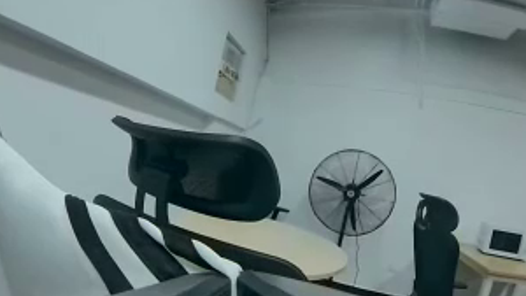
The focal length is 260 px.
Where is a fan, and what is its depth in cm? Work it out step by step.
Location: (351, 191)
Edges: (331, 153), (371, 231)
Size in the image = √((371 - 331)² + (231 - 153)²) = 88 px
Physical size ≈ 81.5 cm
Depth = focal length · physical size / size in the image = 260 · 81.5 / 88 = 240.8 cm
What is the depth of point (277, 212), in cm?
273.9
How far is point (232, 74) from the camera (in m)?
2.52
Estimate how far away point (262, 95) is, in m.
3.07
